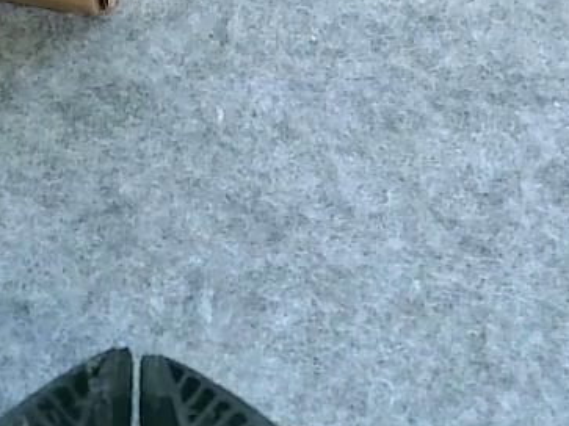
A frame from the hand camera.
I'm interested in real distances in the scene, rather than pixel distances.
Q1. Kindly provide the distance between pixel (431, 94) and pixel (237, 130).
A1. 2.1 inches

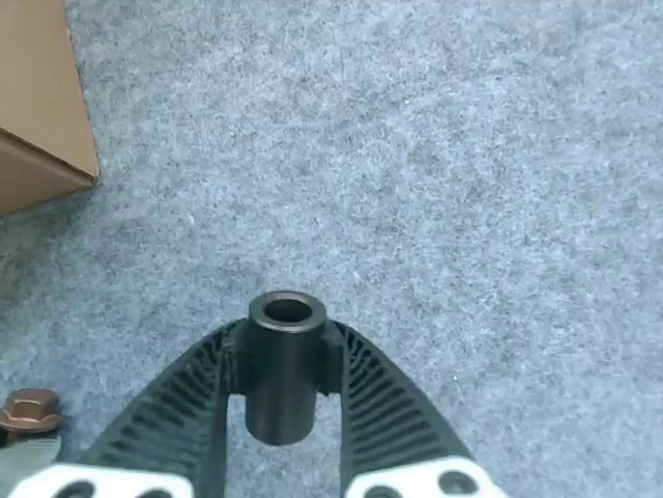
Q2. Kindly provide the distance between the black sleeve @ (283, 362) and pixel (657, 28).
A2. 6.6 inches

